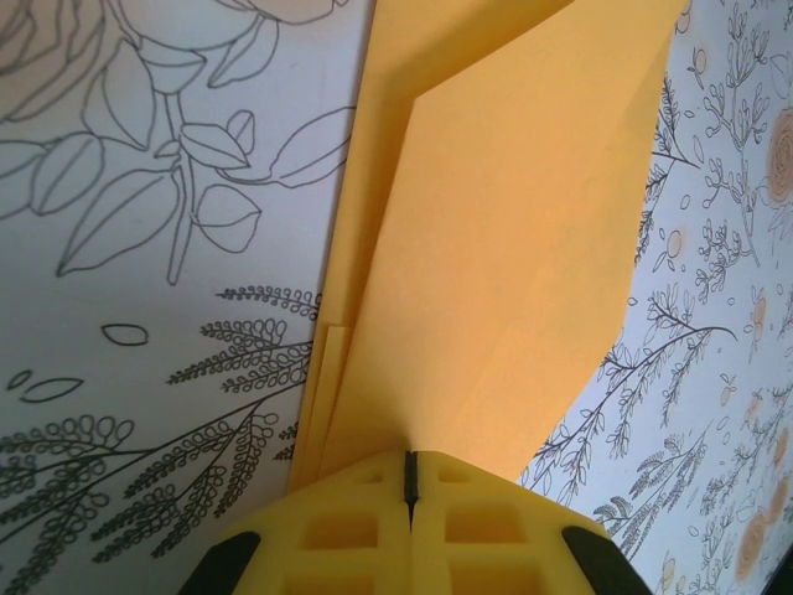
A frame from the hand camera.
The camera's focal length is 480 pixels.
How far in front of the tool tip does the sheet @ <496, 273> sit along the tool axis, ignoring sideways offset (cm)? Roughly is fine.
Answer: Roughly 2 centimetres
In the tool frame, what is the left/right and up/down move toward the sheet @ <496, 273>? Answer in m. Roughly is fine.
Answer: Right: 0.02 metres, up: 0.03 metres
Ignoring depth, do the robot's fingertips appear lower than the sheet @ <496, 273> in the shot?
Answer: Yes
